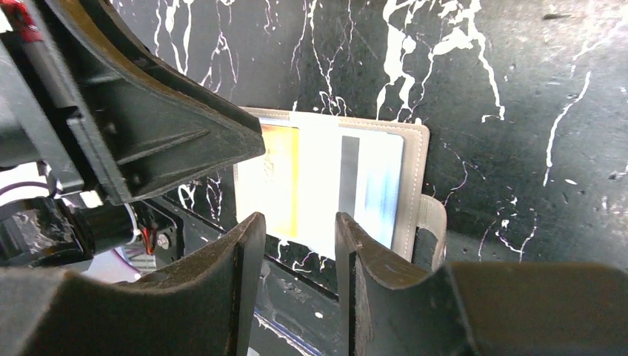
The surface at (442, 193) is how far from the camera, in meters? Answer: The depth is 0.189 m.
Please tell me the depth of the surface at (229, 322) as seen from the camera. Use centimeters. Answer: Maybe 8.7 cm.
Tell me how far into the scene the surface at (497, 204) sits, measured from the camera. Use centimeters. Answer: Estimated at 17.4 cm.
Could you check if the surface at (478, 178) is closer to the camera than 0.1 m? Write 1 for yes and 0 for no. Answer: 0
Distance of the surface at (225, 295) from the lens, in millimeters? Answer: Roughly 83 mm from the viewpoint.
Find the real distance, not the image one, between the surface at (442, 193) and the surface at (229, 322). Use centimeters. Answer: Approximately 14.6 cm.
